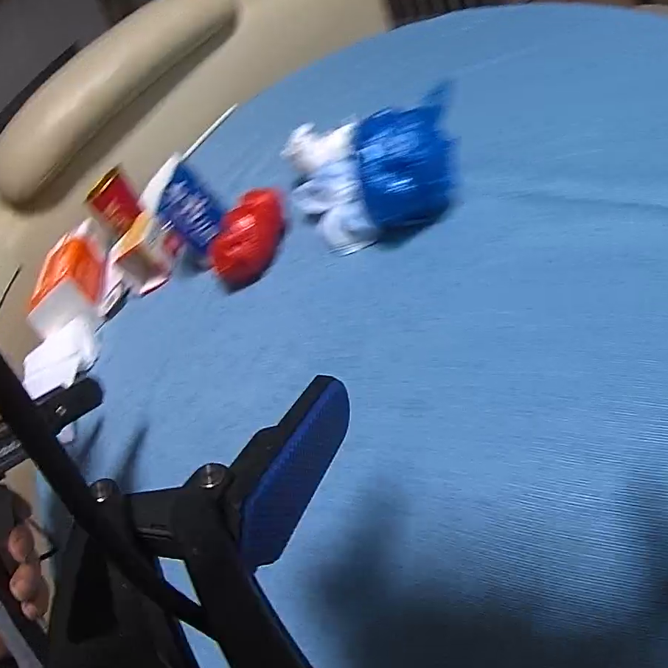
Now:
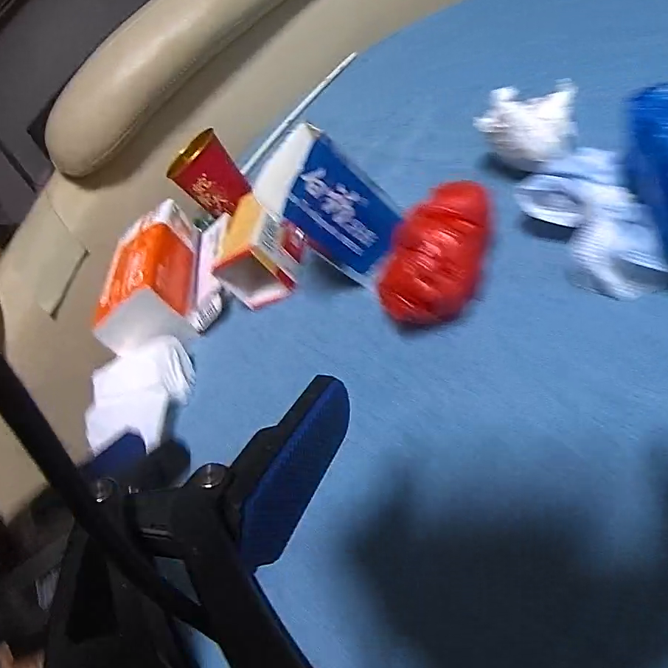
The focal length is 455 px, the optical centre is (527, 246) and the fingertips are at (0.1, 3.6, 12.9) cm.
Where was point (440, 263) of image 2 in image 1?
[244, 240]
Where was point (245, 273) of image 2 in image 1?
[139, 268]
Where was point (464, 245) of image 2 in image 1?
[260, 228]
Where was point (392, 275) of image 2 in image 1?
[216, 248]
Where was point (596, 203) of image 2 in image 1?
[337, 193]
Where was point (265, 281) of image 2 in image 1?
[152, 273]
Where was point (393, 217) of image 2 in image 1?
[223, 214]
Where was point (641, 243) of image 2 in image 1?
[355, 214]
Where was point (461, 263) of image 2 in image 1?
[259, 240]
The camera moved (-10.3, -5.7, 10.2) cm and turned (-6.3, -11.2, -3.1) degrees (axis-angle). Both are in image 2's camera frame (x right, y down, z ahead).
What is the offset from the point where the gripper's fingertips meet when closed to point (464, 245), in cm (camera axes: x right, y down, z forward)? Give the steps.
Match in image 1: (260, 228)
Lens distortion: too large to triangulate
Estimated depth ≈ 21.3 cm
Right of the camera = (x - centre x) * depth / focal length = (464 - 527) * 21.3 / 455 = -2.9 cm
Down from the camera = (y - centre y) * depth / focal length = (245 - 246) * 21.3 / 455 = 0.0 cm
From the fingertips = (right, down, depth) - fingertips = (-2.9, 0.0, 21.3) - (0.1, 3.6, 12.9) = (-3.0, -3.6, 8.4) cm
Would the fingertips close on that exact spot? no
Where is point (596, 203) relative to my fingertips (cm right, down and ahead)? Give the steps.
Match in image 1: (337, 193)
Lens distortion: too large to triangulate
Estimated depth ≈ 21.5 cm
Right of the camera = (x - centre x) * depth / focal length = (596 - 527) * 21.5 / 455 = 3.3 cm
Down from the camera = (y - centre y) * depth / focal length = (203 - 246) * 21.5 / 455 = -2.0 cm
From the fingertips = (right, down, depth) - fingertips = (3.3, -2.0, 21.5) - (0.1, 3.6, 12.9) = (3.2, -5.6, 8.6) cm
Would the fingertips close on that exact spot? no
